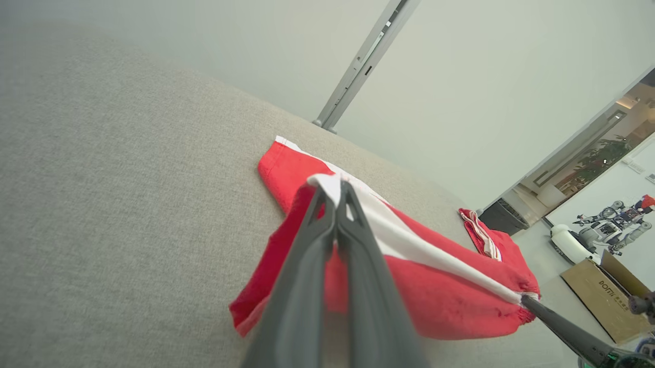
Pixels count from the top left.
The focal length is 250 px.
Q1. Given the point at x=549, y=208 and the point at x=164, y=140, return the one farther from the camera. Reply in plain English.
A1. Comparing the point at x=164, y=140 and the point at x=549, y=208, the more distant object is the point at x=549, y=208.

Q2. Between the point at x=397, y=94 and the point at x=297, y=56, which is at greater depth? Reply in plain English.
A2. As for the point at x=397, y=94 and the point at x=297, y=56, the farther away is the point at x=397, y=94.

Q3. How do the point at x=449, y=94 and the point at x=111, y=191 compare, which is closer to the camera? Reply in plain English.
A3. Comparing the point at x=449, y=94 and the point at x=111, y=191, the smaller distance from the camera belongs to the point at x=111, y=191.

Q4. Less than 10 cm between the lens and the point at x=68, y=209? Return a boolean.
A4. False

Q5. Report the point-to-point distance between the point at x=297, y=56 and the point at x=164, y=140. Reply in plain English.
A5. Measured in 3D, the distance from the point at x=297, y=56 to the point at x=164, y=140 is 62.9 cm.

